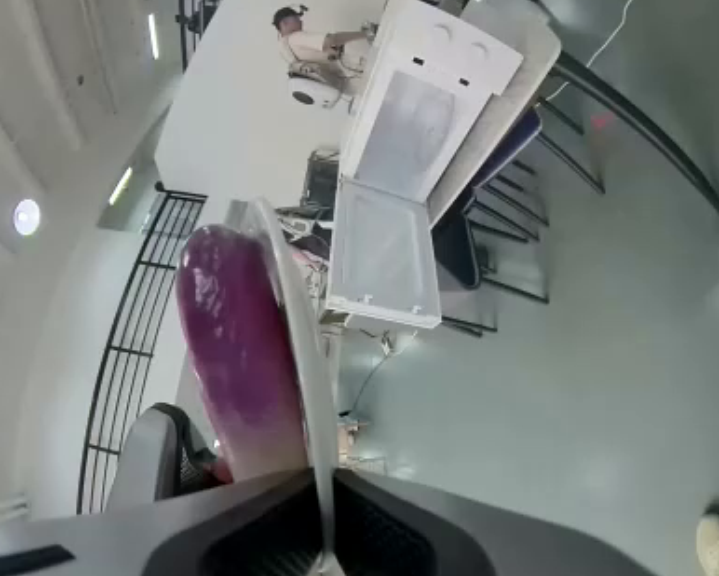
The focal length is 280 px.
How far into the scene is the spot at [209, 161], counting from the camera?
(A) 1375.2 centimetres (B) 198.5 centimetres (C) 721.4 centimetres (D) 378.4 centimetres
D

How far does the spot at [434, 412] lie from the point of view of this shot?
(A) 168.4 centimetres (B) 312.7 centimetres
A

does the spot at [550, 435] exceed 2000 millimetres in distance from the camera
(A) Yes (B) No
B

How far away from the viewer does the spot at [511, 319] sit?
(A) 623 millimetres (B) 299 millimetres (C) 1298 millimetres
C

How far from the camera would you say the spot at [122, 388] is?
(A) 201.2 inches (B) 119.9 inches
B

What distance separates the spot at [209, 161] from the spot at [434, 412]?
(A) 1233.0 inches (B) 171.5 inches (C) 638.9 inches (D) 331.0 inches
B

